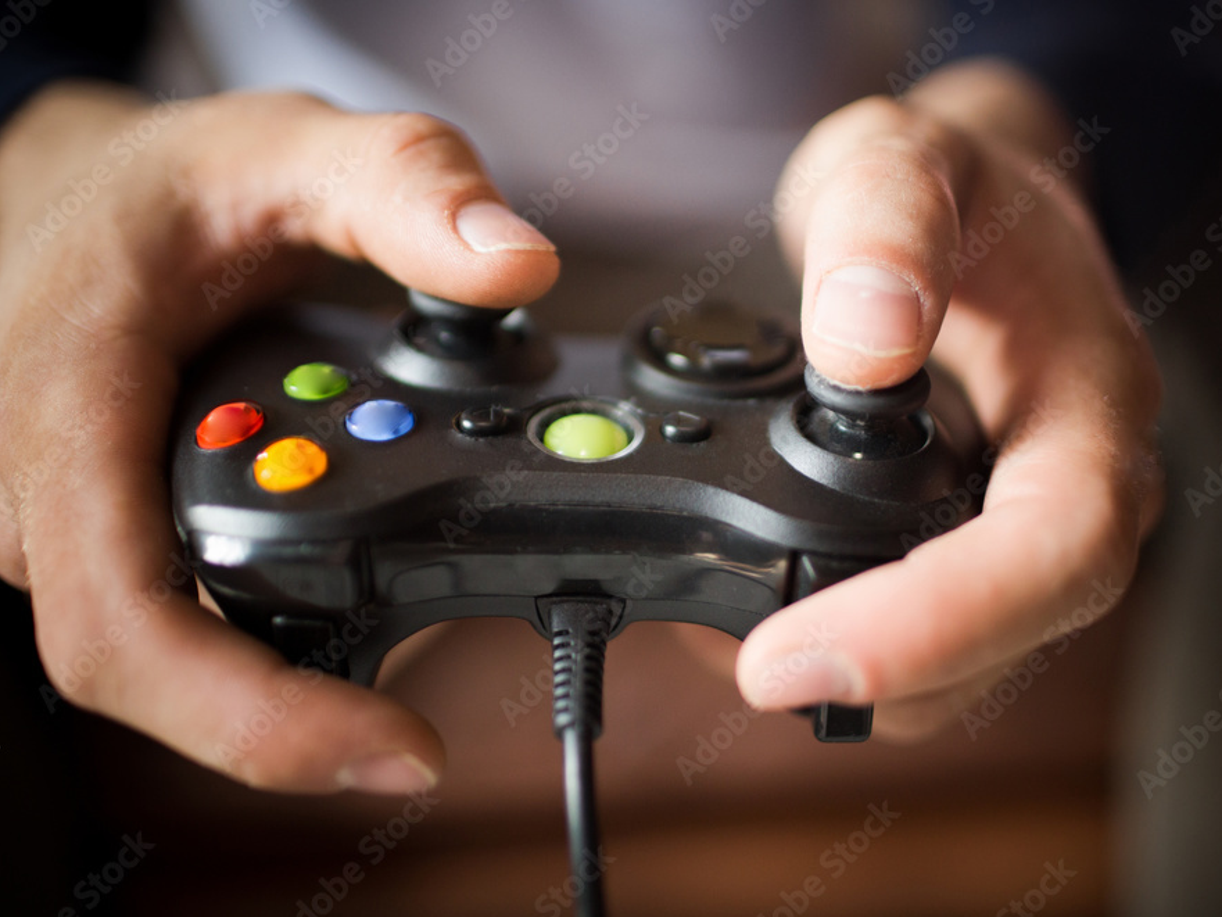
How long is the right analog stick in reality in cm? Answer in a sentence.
Tip to tip, the right analog stick measures about 2.3 centimeters.

